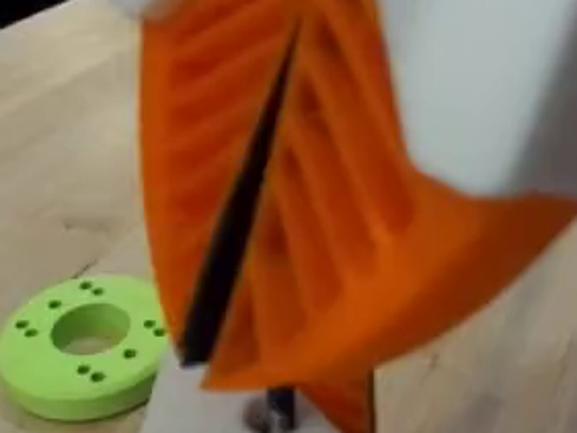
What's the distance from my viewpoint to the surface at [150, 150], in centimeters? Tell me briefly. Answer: Roughly 14.7 centimeters from the viewpoint.
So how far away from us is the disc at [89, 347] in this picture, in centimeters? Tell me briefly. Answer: 39.7 centimeters.
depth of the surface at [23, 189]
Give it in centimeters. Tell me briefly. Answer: 52.9 centimeters, roughly.
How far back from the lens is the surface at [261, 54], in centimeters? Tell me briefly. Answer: The depth is 13.1 centimeters.
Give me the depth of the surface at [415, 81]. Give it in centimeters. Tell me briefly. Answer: I'd say 9.1 centimeters.
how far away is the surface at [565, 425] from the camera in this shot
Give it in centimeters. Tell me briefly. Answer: The depth is 34.7 centimeters.
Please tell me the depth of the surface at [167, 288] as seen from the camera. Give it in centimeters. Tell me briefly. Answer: The surface at [167, 288] sits about 14.4 centimeters away.
